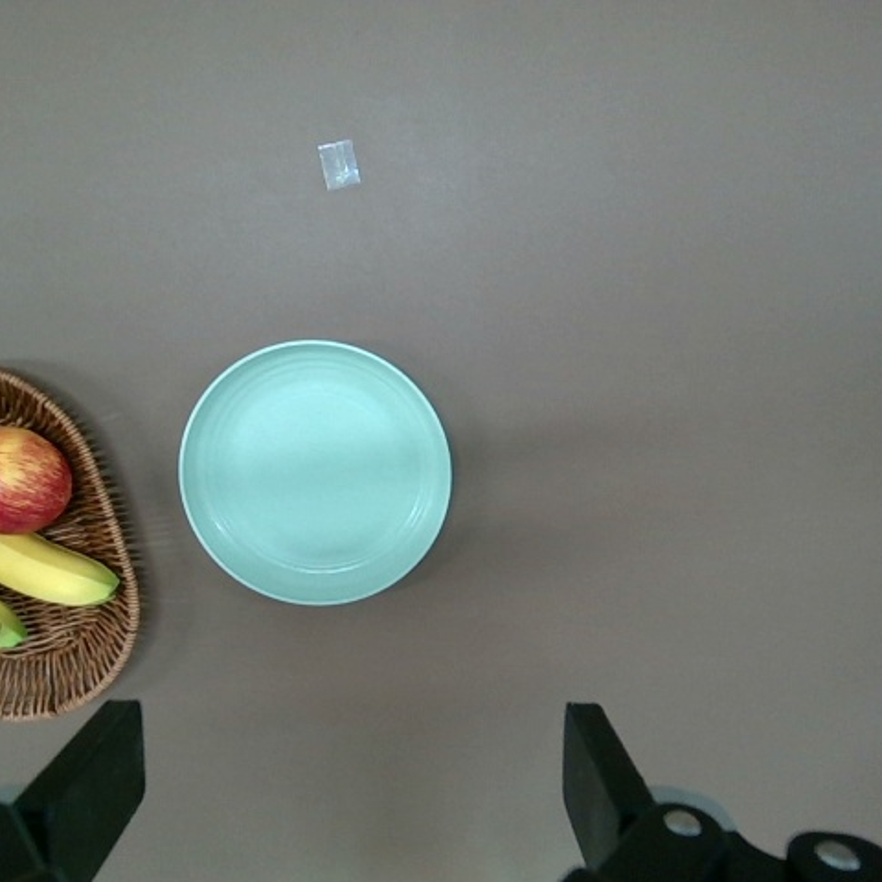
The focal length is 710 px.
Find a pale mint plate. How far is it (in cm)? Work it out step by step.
Location: (313, 471)
Edge pixels: (179, 473), (452, 473)
Apparent size = 452 - 179 = 273 px
True size: about 19.9 cm
Distance = focal length * true size / apparent size = 710 * 19.9 / 273 = 51.8 cm
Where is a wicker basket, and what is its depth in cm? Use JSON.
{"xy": [83, 634], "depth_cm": 55.5}
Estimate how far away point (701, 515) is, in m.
0.55
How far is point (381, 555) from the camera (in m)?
0.54
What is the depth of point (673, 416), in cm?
53.2
